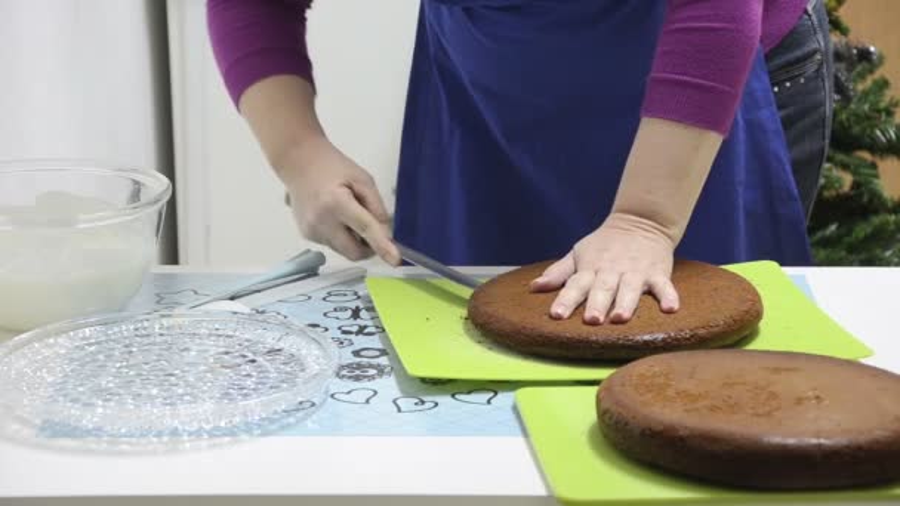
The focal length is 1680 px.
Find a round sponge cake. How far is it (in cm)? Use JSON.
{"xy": [637, 338], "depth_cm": 125.7}
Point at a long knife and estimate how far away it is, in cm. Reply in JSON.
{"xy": [437, 267], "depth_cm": 147.7}
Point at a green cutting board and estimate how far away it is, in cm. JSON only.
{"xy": [481, 360], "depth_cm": 128.1}
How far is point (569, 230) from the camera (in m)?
1.768
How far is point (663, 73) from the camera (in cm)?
140.9
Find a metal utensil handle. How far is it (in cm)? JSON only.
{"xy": [270, 277], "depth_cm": 149.5}
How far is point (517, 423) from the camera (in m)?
1.189
